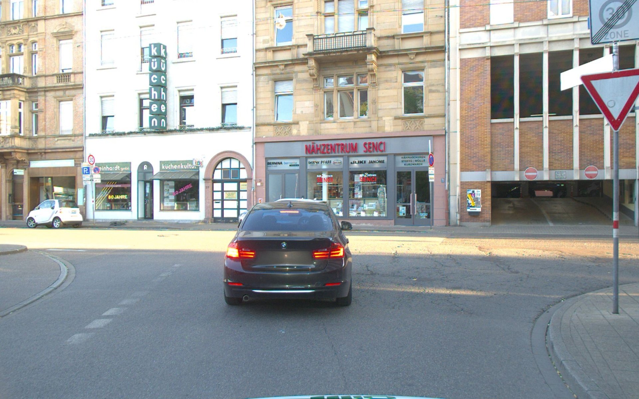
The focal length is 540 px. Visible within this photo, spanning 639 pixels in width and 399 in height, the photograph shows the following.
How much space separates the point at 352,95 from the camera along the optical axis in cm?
3453

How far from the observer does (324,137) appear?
28.9m

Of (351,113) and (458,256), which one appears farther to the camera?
(351,113)

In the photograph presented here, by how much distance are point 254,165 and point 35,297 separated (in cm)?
2194

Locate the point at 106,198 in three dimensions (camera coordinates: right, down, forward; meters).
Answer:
(-13.92, 0.14, 34.30)

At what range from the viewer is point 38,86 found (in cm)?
3518

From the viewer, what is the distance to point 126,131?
33.0 meters

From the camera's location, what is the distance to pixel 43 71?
114 ft

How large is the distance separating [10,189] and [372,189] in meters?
24.4

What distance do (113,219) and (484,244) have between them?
81.7ft

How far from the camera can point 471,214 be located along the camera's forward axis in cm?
2667

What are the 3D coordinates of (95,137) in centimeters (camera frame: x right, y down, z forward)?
(-1442, -355, 3376)

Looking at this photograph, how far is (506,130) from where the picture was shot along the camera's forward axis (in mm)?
26347

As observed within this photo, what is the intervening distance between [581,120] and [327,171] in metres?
12.8

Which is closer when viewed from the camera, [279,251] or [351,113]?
[279,251]

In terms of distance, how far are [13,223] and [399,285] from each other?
103ft

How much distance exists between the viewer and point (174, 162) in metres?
32.0

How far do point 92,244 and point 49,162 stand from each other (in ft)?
66.3

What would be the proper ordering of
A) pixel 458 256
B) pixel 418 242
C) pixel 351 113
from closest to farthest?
pixel 458 256
pixel 418 242
pixel 351 113

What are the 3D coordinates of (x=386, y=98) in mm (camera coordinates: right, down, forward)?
(3219, -4842, 28028)

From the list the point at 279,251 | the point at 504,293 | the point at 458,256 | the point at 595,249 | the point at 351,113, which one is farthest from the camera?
the point at 351,113

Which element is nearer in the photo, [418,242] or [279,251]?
[279,251]

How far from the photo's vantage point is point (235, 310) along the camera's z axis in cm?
698
